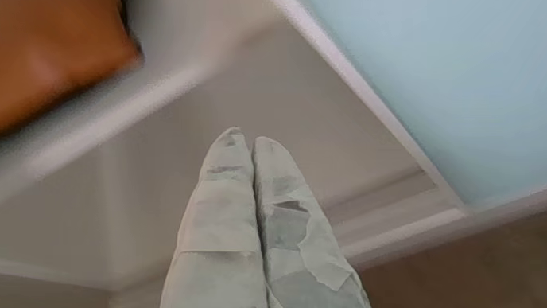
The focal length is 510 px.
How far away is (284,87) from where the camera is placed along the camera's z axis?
1011 millimetres

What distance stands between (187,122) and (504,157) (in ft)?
2.113

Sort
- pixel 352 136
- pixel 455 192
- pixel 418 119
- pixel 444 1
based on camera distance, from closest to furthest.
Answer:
pixel 444 1 → pixel 418 119 → pixel 455 192 → pixel 352 136

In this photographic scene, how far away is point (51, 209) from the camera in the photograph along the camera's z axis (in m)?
0.966

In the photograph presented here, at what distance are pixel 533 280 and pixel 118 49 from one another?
69.4 centimetres

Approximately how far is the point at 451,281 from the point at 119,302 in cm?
63.5

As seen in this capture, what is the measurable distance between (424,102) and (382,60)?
9.5 centimetres

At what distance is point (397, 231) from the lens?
0.835 m

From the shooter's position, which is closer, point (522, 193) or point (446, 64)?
point (446, 64)

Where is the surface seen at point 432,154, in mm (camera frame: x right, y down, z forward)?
(169, 2, 585)

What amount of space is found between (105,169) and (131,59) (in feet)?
2.507

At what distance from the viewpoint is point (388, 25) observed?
0.382 m

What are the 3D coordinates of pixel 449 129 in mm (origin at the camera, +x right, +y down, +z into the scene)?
(176, -24, 552)

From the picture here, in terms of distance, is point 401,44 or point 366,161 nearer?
point 401,44

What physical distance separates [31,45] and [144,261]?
0.670m

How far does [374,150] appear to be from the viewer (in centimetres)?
88.8

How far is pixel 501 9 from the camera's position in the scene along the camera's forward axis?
0.408 metres

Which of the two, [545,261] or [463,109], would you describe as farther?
[545,261]

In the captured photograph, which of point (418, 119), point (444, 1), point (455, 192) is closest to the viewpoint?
point (444, 1)

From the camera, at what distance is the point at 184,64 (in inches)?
19.33

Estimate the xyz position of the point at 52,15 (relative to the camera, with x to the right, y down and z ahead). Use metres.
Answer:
(-0.199, -0.125, 0.444)

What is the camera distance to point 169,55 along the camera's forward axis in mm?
503

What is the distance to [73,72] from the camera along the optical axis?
1.482 feet
